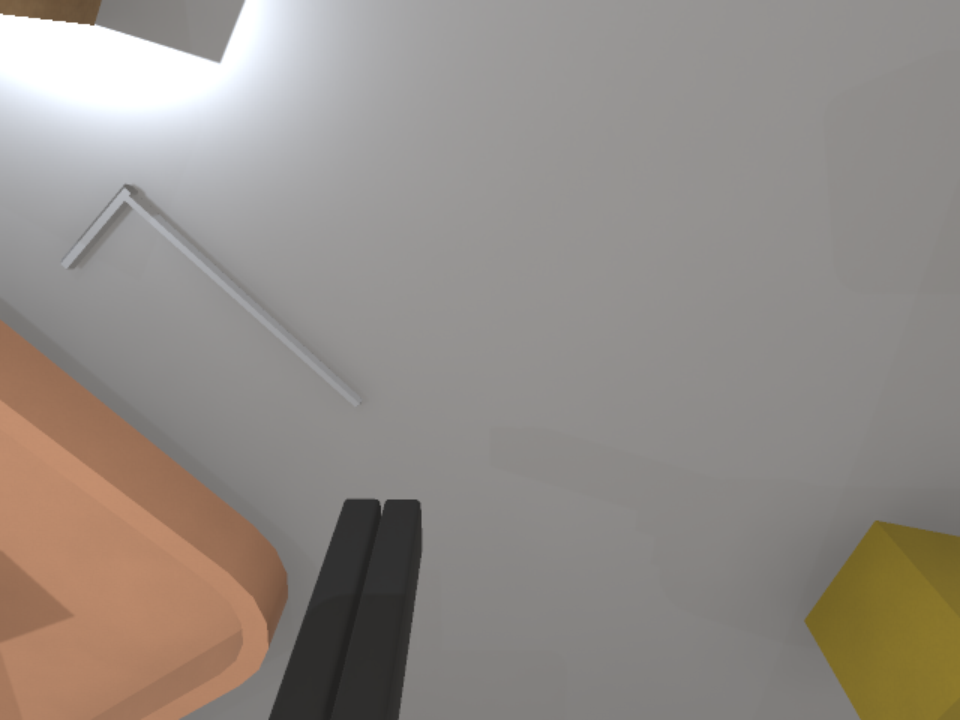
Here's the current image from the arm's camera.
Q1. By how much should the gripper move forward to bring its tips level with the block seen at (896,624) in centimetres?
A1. Approx. 2.0 cm

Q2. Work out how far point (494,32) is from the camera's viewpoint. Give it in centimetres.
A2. Approx. 10.7 cm

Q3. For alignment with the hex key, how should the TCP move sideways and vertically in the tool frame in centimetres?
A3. Left: 4.3 cm; up: 4.1 cm

